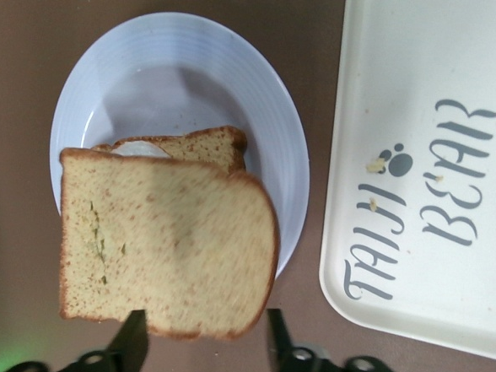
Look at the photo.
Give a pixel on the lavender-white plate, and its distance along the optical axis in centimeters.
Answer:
column 191, row 76, 22 cm
